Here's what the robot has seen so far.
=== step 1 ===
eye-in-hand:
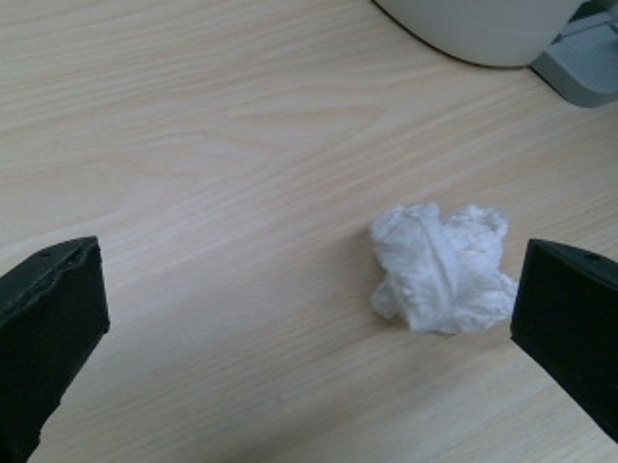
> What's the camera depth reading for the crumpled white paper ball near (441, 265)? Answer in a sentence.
The depth of the crumpled white paper ball near (441, 265) is 4.8 inches.
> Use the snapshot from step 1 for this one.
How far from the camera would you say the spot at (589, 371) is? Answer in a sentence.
The spot at (589, 371) has a depth from the camera of 3.0 inches.
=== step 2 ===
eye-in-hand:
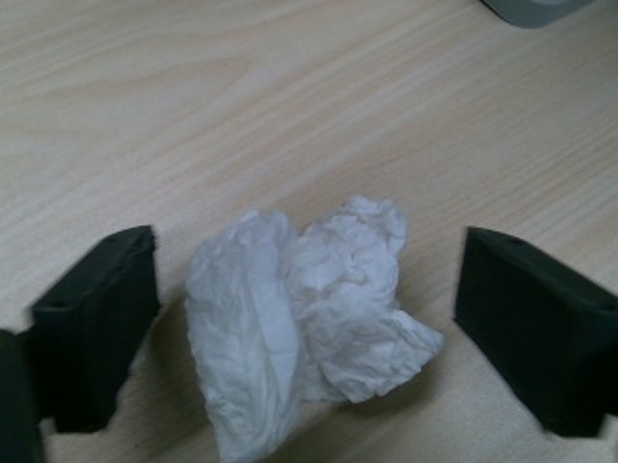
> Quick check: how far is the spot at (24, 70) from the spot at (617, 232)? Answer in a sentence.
As the crow flies, the spot at (24, 70) to the spot at (617, 232) is 7.6 inches.
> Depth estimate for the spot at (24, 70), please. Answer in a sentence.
The picture puts the spot at (24, 70) at a depth of 5.2 inches.
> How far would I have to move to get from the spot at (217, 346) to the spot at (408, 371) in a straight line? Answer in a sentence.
distance from the spot at (217, 346) to the spot at (408, 371) is roughly 1.7 inches
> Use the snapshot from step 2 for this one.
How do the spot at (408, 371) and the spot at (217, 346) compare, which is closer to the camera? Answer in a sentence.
In the depth comparison of the spot at (408, 371) and the spot at (217, 346), the closer one is the spot at (217, 346).
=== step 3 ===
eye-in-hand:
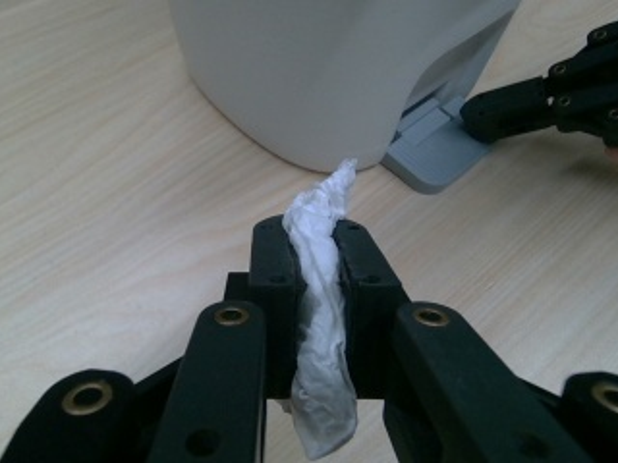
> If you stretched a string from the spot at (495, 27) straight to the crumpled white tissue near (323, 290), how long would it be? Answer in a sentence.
The actual distance between the spot at (495, 27) and the crumpled white tissue near (323, 290) is close to 8.0 inches.
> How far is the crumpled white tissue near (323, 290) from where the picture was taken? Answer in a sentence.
From where the picture was taken, the crumpled white tissue near (323, 290) is about 3.5 inches away.
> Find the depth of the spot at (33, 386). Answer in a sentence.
The distance between the lens and the spot at (33, 386) is 7.1 inches.
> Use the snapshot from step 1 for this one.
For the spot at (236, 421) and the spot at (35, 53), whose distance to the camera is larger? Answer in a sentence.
As for the spot at (236, 421) and the spot at (35, 53), the farther away is the spot at (35, 53).
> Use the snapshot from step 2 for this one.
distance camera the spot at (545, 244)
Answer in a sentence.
The spot at (545, 244) has a depth from the camera of 5.0 inches.
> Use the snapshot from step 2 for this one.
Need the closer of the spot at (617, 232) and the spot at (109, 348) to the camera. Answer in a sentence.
Depth-wise, of the spot at (617, 232) and the spot at (109, 348), the nearer is the spot at (109, 348).
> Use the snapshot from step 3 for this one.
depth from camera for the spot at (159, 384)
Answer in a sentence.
From the lens, the spot at (159, 384) is about 2.6 inches away.
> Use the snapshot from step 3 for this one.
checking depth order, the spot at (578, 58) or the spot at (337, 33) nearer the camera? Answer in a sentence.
Of the two, the spot at (578, 58) and the spot at (337, 33), the one nearest the camera is the spot at (337, 33).
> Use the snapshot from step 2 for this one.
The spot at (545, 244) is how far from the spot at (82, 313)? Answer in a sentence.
Measured point to point, the spot at (82, 313) and the spot at (545, 244) are 4.8 inches apart.
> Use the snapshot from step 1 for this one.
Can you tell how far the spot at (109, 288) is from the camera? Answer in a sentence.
The spot at (109, 288) sits 5.7 inches from the camera.
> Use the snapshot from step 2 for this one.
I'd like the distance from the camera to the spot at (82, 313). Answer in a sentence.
Looking through the camera, the spot at (82, 313) is about 2.3 inches away.
